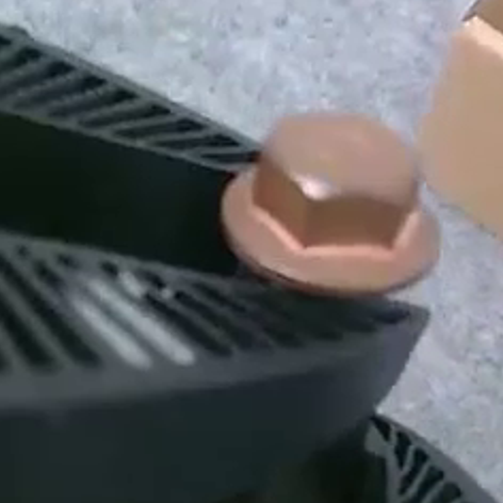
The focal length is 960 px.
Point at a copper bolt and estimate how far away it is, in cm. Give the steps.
Pixel: (329, 218)
Edge pixels: (222, 203), (420, 203)
Size in the image = 420 − 222 = 198 px
Actual size ≈ 1.9 cm
Distance = focal length × actual size / size in the image = 960 × 1.9 / 198 = 9.2 cm
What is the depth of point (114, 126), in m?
0.10
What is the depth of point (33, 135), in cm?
9.7
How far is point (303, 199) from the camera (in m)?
0.08
